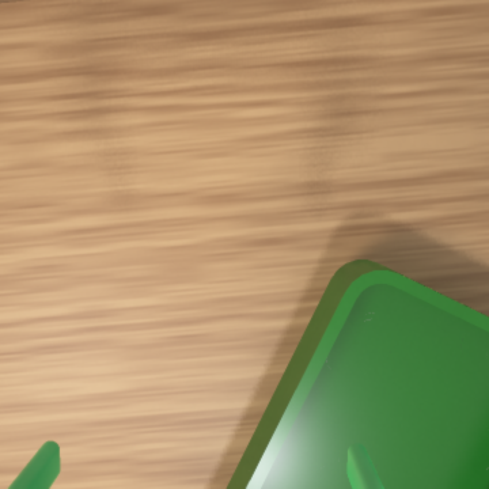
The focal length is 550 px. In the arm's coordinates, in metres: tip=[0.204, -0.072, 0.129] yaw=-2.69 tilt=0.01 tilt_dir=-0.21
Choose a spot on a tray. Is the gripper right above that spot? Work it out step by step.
Tray: at (423, 397)
Where the gripper would land: (225, 342)
Offset right in the picture ≈ 0.090 m
Offset up in the picture ≈ -0.023 m
Picture right, in the arm's axes = (cos(yaw), sin(yaw)) = (cos(-2.69), sin(-2.69)) = (-0.900, -0.436)
Picture up, in the arm's axes = (-sin(yaw), cos(yaw)) = (0.436, -0.900)
Move = offset right * picture right + offset up * picture up = 0.090 * (-0.900, -0.436) + (-0.023) * (0.436, -0.900) = (-0.091, -0.019) m
Target = tip + move = (0.204, -0.072) + (-0.091, -0.019) = (0.113, -0.091) m
Distance to move = sqrt((-0.091)^2 + (-0.019)^2) = 0.093 m
Lined up (within 0.02 m)? 0.093 >= 0.02, so no
